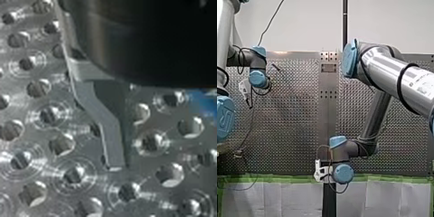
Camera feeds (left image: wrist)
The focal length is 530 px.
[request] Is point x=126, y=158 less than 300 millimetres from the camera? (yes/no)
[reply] yes
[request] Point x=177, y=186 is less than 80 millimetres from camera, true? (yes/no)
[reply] no
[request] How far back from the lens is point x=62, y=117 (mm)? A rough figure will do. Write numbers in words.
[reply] one hundred ninety-eight millimetres
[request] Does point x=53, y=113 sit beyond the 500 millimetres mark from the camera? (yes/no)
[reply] no
